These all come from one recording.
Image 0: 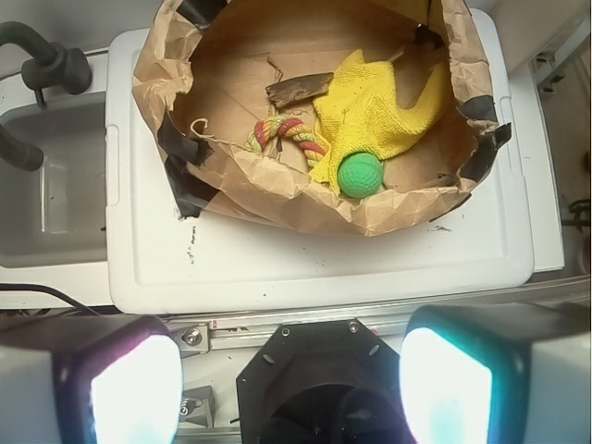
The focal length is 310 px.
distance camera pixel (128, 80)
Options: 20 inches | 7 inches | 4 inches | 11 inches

11 inches

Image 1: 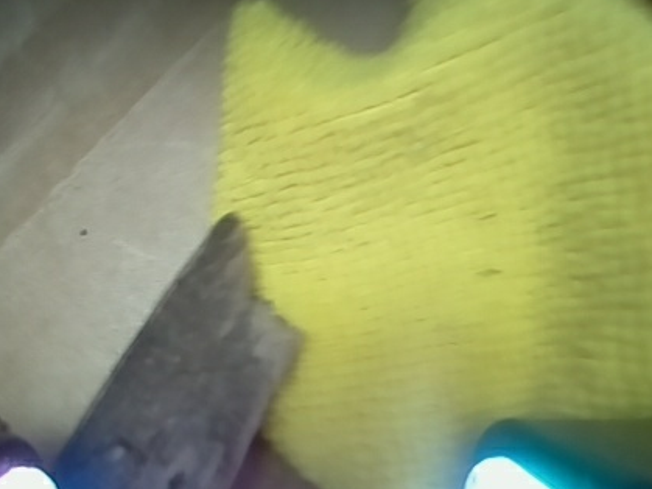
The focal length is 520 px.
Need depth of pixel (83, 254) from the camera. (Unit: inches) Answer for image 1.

4 inches

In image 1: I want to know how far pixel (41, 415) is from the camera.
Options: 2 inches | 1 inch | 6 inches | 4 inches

4 inches

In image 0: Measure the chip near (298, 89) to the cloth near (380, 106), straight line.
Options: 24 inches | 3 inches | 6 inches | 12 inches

3 inches

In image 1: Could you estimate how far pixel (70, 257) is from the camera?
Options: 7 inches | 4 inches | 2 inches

4 inches

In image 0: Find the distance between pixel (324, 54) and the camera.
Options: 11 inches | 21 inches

11 inches

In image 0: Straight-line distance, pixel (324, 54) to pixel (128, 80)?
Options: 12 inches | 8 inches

8 inches

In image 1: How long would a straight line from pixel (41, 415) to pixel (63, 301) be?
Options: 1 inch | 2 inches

1 inch

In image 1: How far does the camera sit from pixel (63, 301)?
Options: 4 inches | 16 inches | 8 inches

4 inches

